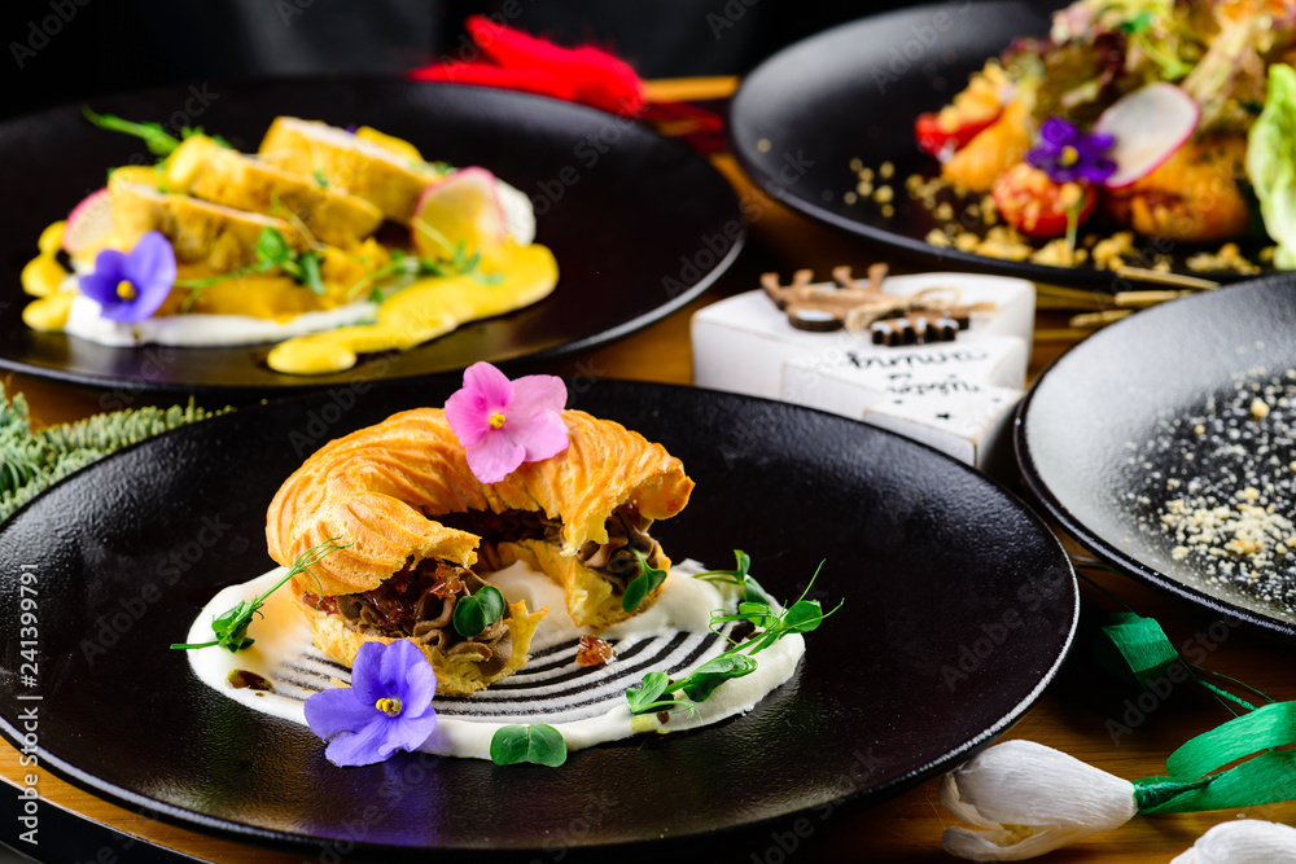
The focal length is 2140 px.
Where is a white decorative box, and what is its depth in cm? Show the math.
Location: (884, 375)
Opposite edges: (695, 351), (1024, 375)
Apparent size = sqrt((1024 - 695)^2 + (375 - 351)^2) = 330 px
Physical size ≈ 9.3 cm
Distance = focal length * physical size / apparent size = 2140 * 9.3 / 330 = 60.3 cm
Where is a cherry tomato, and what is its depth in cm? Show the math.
Location: (1041, 201)
Opposite edges: (990, 193), (1093, 210)
Apparent size = sqrt((1093 - 990)^2 + (210 - 193)^2) = 104 px
Physical size ≈ 3.4 cm
Distance = focal length * physical size / apparent size = 2140 * 3.4 / 104 = 70.0 cm
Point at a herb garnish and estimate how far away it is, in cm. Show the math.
Location: (738, 653)
Opposite edges: (631, 713), (821, 568)
Apparent size = sqrt((821 - 631)^2 + (713 - 568)^2) = 239 px
Physical size ≈ 5.3 cm
Distance = focal length * physical size / apparent size = 2140 * 5.3 / 239 = 47.5 cm
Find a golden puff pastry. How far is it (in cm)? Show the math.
Location: (468, 529)
Opposite edges: (270, 544), (686, 501)
Apparent size = sqrt((686 - 270)^2 + (544 - 501)^2) = 418 px
Physical size ≈ 9.7 cm
Distance = focal length * physical size / apparent size = 2140 * 9.7 / 418 = 49.7 cm
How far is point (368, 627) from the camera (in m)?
0.490
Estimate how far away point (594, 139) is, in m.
0.787
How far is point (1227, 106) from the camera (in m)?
0.712
